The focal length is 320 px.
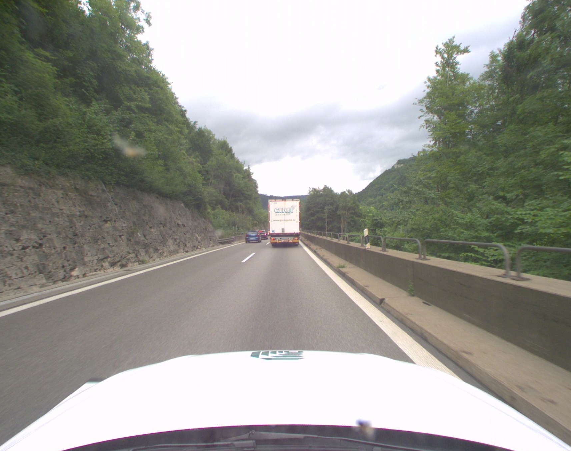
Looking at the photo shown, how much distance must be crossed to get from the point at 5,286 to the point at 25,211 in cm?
258

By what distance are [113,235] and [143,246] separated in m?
2.44

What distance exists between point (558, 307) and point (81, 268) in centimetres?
1194

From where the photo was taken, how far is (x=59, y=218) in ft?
34.2

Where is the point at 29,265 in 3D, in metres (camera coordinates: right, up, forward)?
(-6.97, -1.07, 8.49)

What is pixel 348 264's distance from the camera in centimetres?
1237

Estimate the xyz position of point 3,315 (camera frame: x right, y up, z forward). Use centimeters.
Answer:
(-524, -165, 579)

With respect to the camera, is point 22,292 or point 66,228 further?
point 66,228

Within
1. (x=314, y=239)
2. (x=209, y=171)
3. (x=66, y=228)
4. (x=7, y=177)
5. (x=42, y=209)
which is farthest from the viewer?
(x=209, y=171)

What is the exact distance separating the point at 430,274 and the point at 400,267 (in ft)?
4.96

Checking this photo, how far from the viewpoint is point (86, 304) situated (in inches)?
261

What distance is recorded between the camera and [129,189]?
16.8 meters

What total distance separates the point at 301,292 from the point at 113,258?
882 cm

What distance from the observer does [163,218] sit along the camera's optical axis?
64.9 feet

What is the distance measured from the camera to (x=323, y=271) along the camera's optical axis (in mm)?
11607

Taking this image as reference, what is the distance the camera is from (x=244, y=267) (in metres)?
13.1

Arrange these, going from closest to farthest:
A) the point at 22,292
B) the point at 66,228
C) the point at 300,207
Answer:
the point at 22,292 → the point at 66,228 → the point at 300,207

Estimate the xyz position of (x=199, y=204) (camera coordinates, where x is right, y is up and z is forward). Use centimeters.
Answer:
(-801, 195, 2960)

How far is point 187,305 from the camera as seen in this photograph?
6.53 metres

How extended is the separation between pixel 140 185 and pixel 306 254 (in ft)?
34.2

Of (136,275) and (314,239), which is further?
(314,239)

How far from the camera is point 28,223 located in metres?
9.04

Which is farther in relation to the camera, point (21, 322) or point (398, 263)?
point (398, 263)
